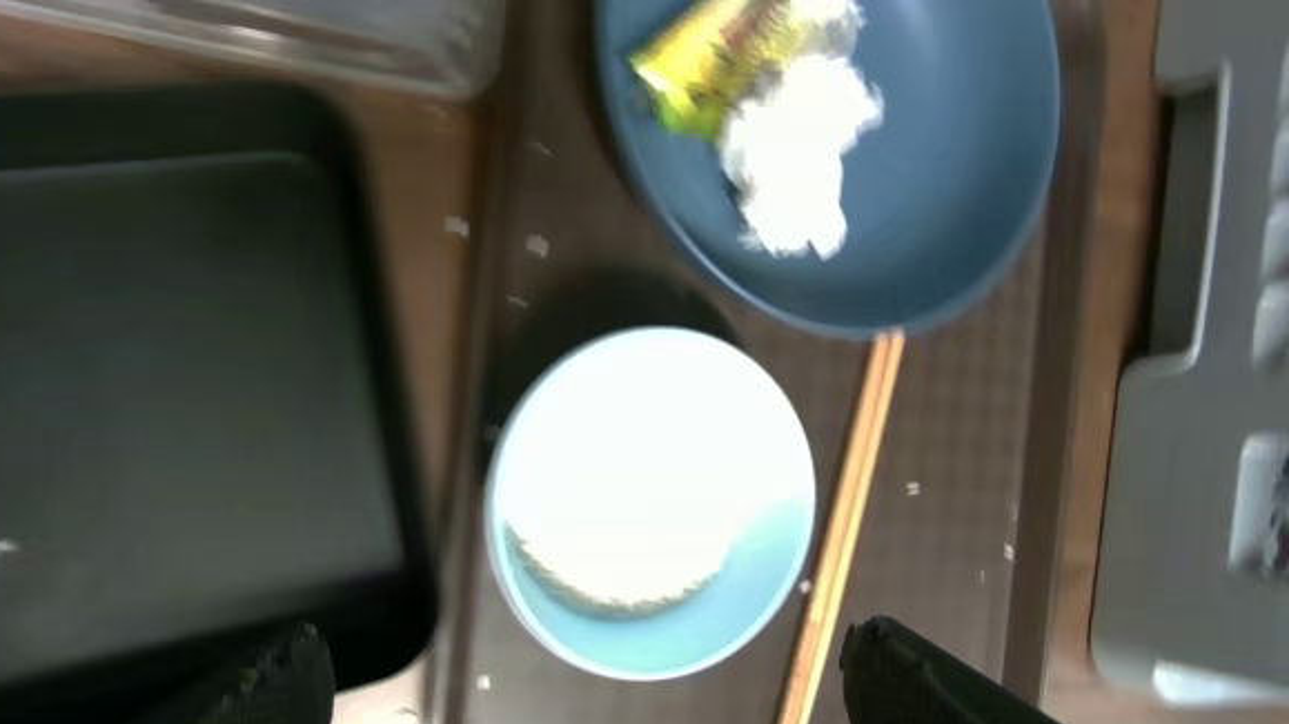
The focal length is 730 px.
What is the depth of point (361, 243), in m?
0.254
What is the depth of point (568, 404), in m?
0.264
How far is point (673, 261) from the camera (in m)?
0.297
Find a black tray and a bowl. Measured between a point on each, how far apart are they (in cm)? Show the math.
Black tray: at (139, 411), depth ≈ 23.7 cm
Bowl: at (657, 402), depth ≈ 27.4 cm
Difference across the image ≈ 17.5 cm
Depth difference = 27.4 − 23.7 = 3.7 cm
Total distance = √(difference across the image² + depth difference²) = √(17.5² + 3.7²) = 17.9 cm
